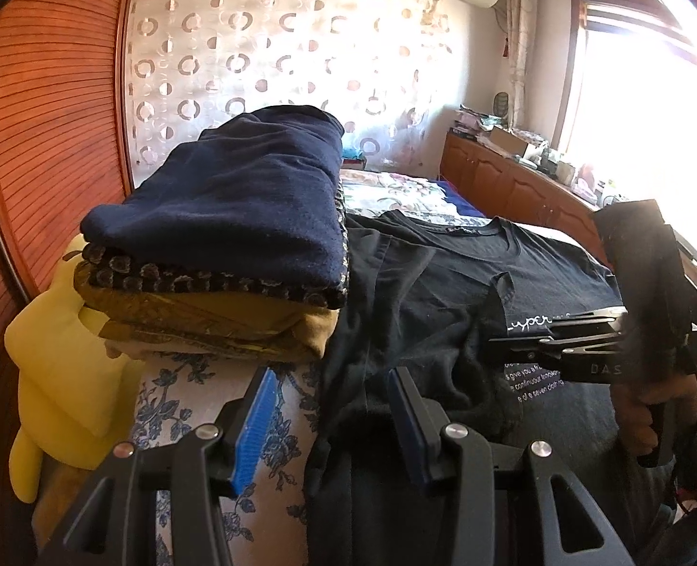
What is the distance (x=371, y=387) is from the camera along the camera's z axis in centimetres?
16.5

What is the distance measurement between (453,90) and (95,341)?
2.47 meters

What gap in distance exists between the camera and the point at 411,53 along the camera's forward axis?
1568 mm

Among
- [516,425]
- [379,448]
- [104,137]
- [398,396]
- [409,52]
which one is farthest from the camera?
[409,52]

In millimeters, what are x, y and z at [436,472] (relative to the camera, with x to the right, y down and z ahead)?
(23, 47, 61)

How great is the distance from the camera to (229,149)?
0.21 meters

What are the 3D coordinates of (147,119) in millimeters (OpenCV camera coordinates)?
(-1287, -1104, 1379)

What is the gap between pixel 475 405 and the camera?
162 mm

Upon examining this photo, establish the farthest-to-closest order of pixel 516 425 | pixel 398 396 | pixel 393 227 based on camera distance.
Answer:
pixel 393 227 > pixel 516 425 > pixel 398 396

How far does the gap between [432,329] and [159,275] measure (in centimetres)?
19.3

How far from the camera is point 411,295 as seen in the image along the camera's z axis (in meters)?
0.25

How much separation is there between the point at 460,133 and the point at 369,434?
7.720ft

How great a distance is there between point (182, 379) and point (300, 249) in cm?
11.4

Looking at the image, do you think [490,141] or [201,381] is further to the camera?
[490,141]

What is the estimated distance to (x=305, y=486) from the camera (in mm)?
119

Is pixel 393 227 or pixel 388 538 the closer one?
pixel 388 538

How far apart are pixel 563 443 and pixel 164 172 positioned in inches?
14.28

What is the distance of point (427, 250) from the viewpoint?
11.31 inches

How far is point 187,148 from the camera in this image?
205 mm

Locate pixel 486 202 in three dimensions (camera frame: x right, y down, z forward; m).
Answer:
(0.935, -0.550, 1.800)

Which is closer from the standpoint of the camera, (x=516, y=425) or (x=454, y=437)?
(x=454, y=437)

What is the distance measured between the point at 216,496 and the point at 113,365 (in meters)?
0.29

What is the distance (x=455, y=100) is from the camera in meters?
1.87
